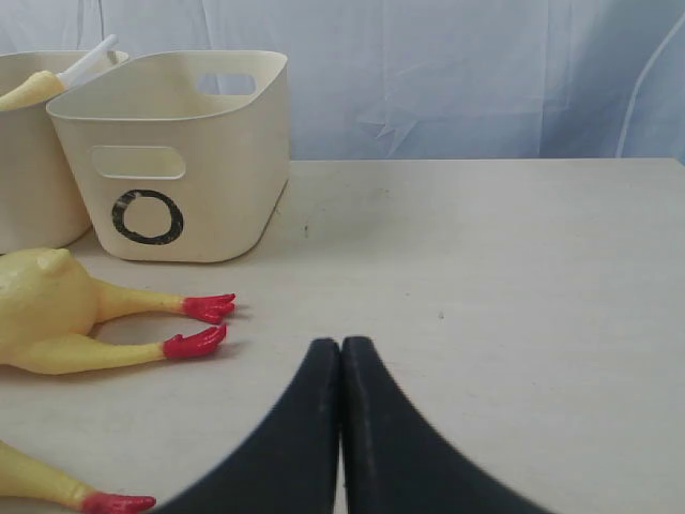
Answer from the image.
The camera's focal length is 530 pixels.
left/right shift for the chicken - left by 19.2 cm
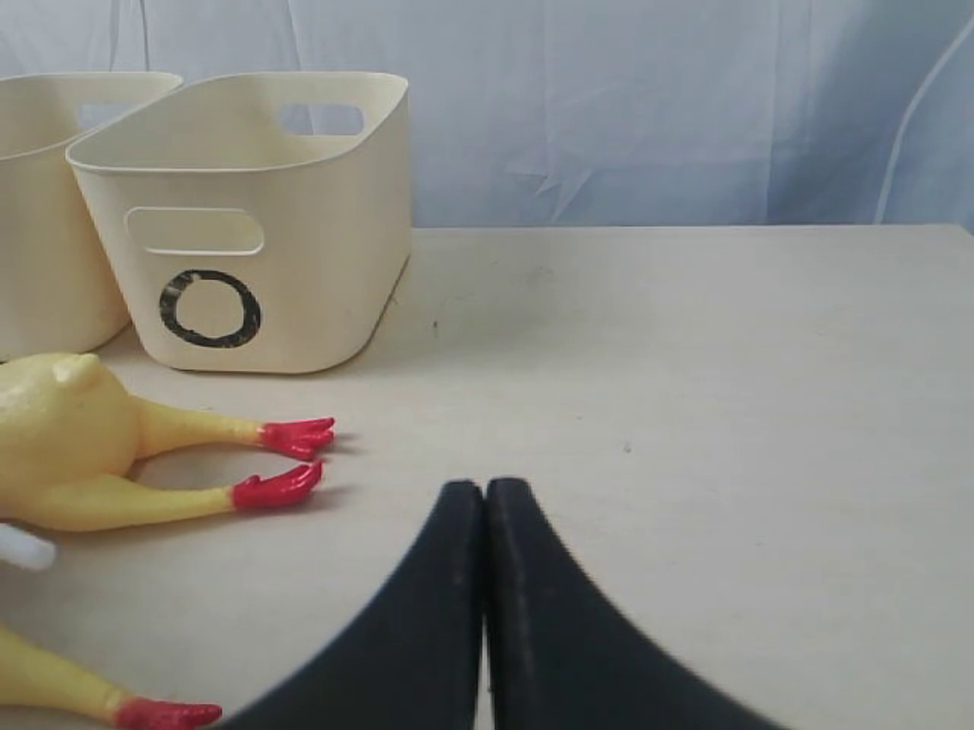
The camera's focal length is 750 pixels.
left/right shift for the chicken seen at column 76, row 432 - left by 19.3 cm
